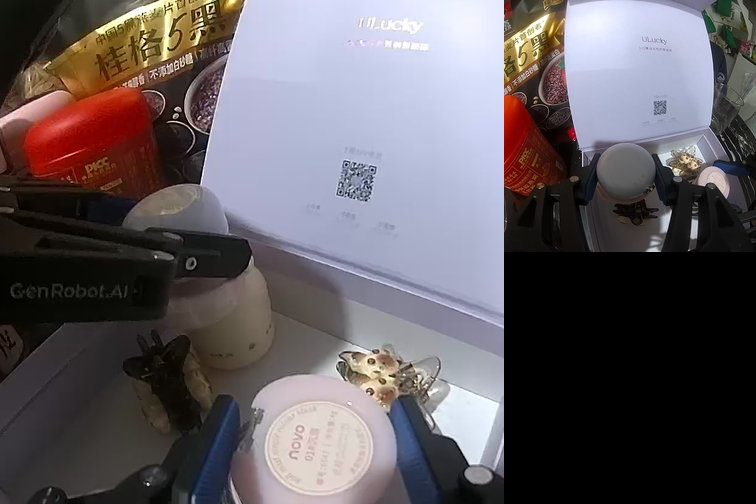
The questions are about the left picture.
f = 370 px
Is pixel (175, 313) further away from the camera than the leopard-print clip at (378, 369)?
yes
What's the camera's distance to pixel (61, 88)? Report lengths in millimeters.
307 mm
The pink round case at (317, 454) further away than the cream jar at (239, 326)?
no
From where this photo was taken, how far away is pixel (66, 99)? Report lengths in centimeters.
30.3 cm
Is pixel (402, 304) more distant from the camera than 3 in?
yes
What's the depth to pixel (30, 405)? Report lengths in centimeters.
17.7 cm
